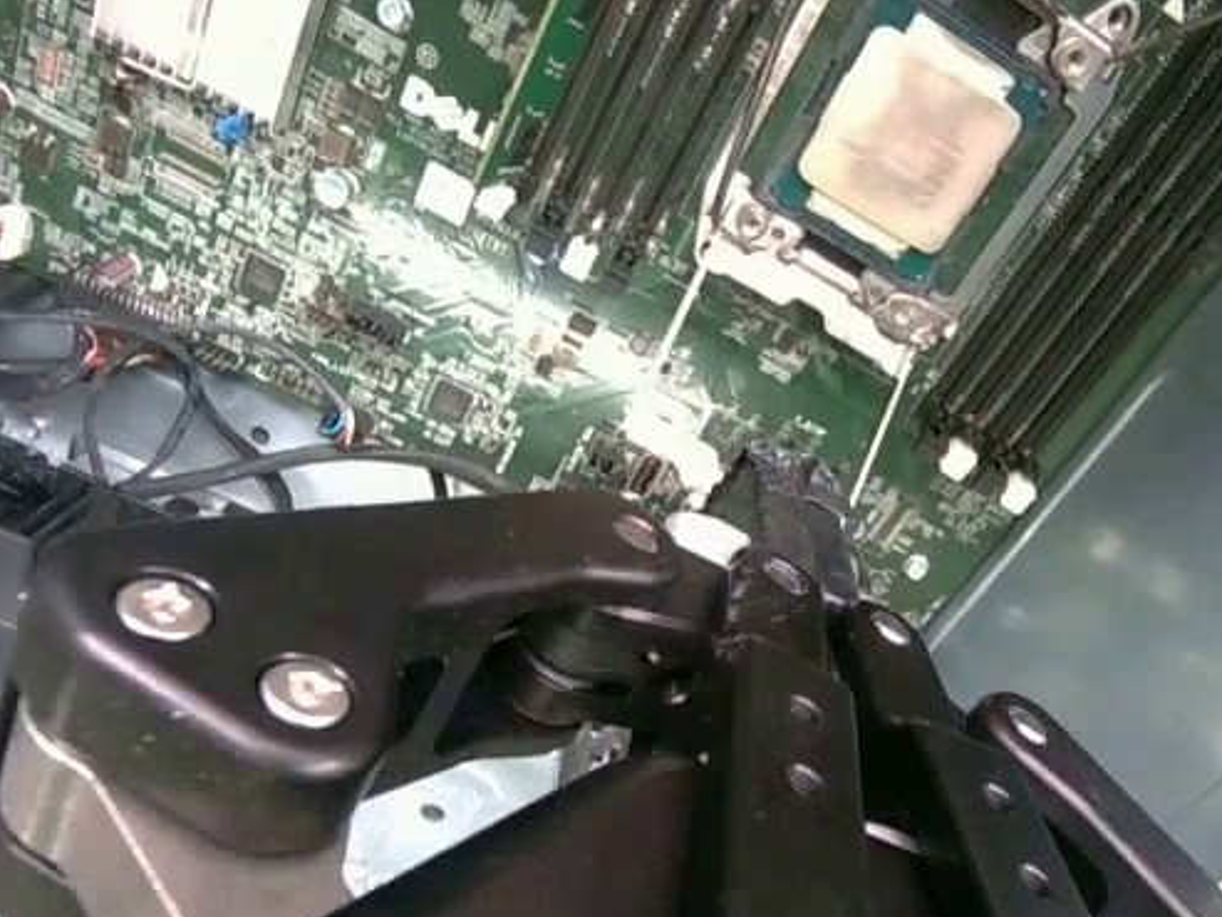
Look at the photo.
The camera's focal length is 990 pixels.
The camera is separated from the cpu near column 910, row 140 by 234mm.
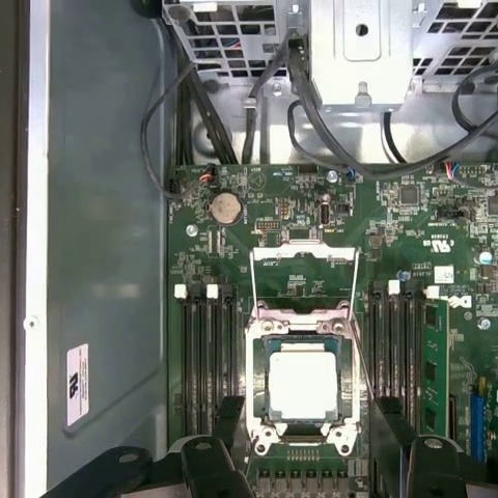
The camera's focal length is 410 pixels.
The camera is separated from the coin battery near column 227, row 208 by 272mm.
